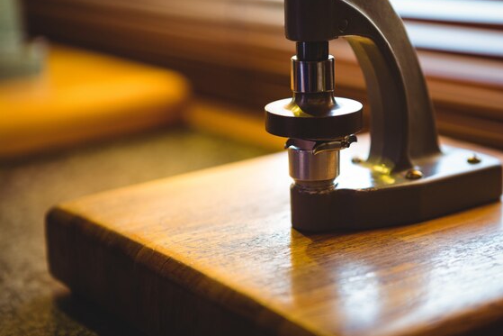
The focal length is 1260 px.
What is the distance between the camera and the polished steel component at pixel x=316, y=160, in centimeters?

From the viewpoint of this photo, the polished steel component at pixel x=316, y=160 is 68.7 centimeters away.

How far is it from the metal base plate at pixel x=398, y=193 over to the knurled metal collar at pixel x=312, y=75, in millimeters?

Straight-line distance, the metal base plate at pixel x=398, y=193 to the knurled metal collar at pixel x=312, y=75: 93 millimeters.

